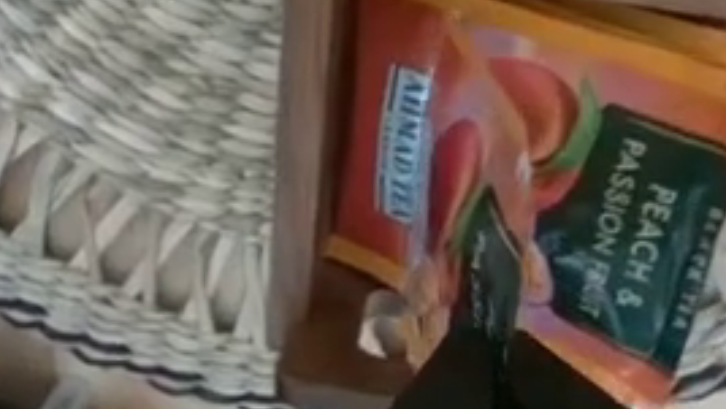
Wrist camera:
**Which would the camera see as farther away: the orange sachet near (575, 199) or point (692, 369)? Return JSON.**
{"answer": "point (692, 369)"}

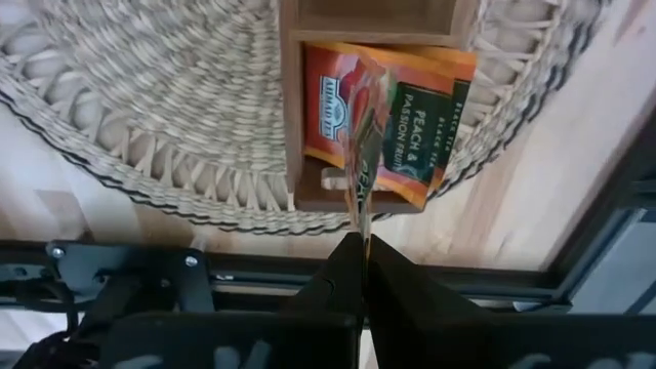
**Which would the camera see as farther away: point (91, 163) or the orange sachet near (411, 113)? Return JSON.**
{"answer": "point (91, 163)"}

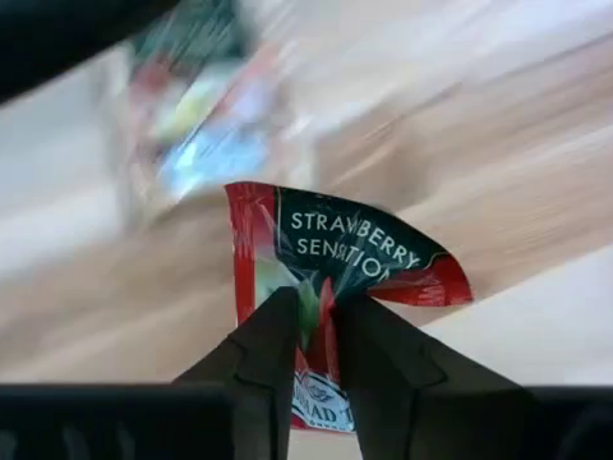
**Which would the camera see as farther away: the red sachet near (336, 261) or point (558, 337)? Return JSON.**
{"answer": "point (558, 337)"}

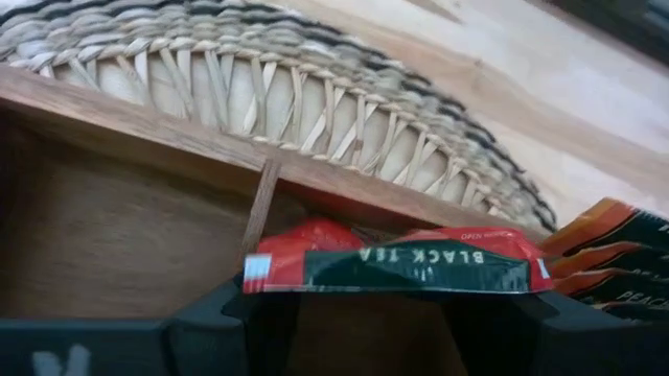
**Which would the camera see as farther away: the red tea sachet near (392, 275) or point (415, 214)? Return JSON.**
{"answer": "point (415, 214)"}

